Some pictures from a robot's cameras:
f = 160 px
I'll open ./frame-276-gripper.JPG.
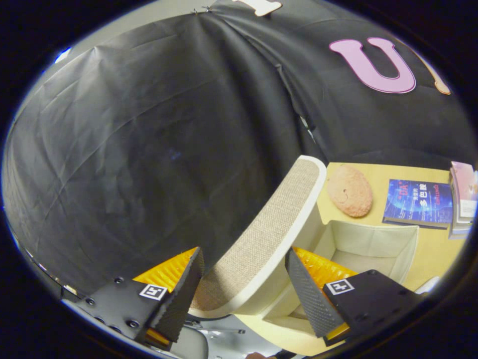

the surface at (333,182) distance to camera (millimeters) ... 478
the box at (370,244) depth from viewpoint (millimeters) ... 225
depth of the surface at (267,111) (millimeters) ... 668
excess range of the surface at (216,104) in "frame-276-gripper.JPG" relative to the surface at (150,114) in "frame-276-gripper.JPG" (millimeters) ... 125
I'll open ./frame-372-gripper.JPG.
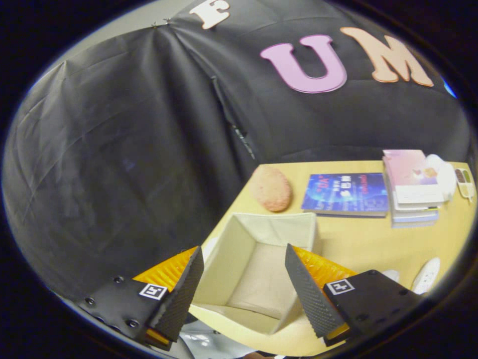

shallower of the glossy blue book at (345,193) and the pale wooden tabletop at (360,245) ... pale wooden tabletop
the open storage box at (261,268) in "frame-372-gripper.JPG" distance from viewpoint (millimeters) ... 376
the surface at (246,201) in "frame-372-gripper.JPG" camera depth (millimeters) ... 670
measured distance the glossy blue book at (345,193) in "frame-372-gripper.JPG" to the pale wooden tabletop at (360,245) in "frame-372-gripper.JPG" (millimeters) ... 182
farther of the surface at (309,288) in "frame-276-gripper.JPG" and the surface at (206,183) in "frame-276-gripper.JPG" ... surface at (206,183) in "frame-276-gripper.JPG"
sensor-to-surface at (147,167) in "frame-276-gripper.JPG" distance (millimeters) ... 427
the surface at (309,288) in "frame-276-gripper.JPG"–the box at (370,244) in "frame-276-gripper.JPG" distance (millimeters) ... 285
